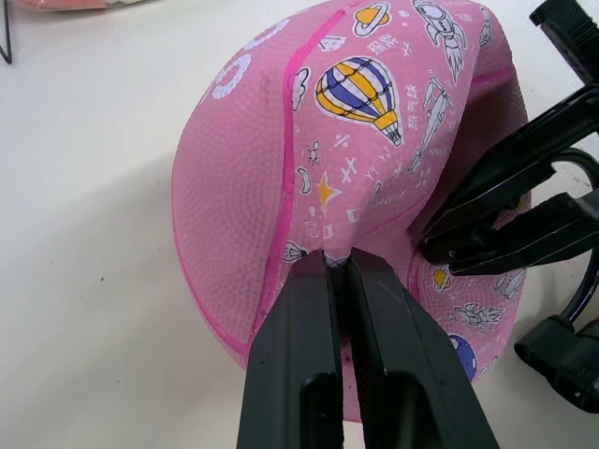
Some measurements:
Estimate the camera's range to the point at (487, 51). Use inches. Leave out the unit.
5.0
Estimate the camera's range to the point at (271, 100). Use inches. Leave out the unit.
4.0
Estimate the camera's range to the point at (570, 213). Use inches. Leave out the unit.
4.9
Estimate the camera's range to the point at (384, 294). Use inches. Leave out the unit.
2.9
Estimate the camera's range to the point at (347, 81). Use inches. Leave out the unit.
3.7
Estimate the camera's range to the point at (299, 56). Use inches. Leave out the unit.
4.0
